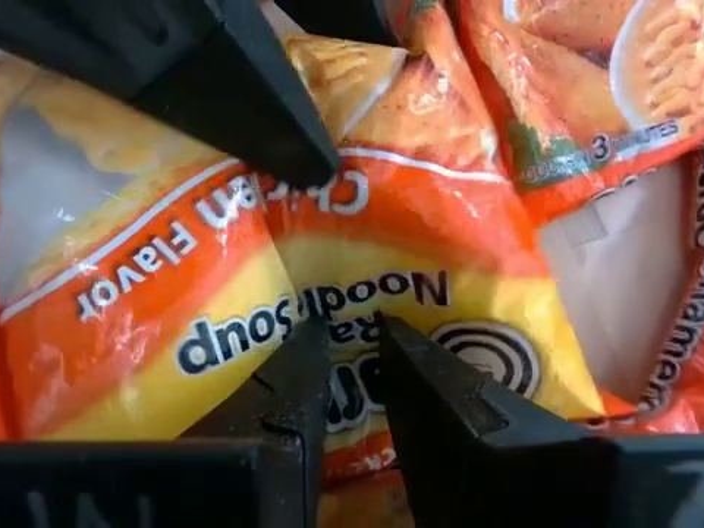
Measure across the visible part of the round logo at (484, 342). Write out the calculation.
True size ≈ 2.1 cm
Edges: (453, 324), (540, 375)
Size in the image = sqrt((540 - 453)^2 + (375 - 324)^2) = 101 px
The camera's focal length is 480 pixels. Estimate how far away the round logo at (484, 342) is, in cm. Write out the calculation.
Depth = focal length * true size / size in the image = 480 * 2.1 / 101 = 10.0 cm
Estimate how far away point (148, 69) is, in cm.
7.8
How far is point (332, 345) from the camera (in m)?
0.10
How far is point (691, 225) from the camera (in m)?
0.14
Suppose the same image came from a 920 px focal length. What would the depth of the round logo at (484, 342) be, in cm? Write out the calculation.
Depth = focal length * true size / size in the image = 920 * 2.1 / 101 = 19.1 cm
